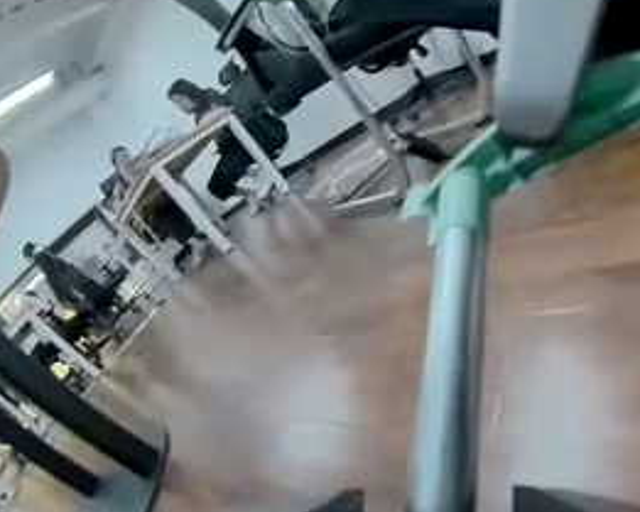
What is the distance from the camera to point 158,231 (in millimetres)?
3247

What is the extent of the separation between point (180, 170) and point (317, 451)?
2.858m

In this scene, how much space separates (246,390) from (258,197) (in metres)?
2.501

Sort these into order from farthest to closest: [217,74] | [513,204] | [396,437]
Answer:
[217,74] > [513,204] > [396,437]

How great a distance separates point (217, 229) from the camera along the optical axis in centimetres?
245.1

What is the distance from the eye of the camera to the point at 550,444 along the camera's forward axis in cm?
24.6

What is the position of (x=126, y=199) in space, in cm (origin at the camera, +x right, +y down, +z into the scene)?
(-146.1, -44.1, 279.1)

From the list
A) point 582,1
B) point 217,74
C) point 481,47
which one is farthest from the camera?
point 217,74

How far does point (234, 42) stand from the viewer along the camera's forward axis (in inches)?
38.94

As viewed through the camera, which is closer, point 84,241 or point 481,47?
point 481,47

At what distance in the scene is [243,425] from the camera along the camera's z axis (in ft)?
2.070

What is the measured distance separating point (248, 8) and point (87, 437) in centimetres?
99.2

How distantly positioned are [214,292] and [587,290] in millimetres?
1617

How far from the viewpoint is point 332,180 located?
203.2 cm

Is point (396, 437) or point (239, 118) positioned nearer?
point (396, 437)

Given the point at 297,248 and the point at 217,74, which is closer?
the point at 297,248

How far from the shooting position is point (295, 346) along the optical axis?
0.730 m

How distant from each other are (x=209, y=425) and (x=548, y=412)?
66.9 centimetres

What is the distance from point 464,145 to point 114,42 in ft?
14.965

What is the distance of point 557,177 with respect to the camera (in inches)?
22.40

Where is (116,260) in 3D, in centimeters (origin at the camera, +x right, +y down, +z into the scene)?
(-264.9, 1.1, 477.2)

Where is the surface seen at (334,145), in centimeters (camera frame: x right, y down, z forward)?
(11.7, -103.9, 349.5)

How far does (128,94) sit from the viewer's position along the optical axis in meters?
4.412
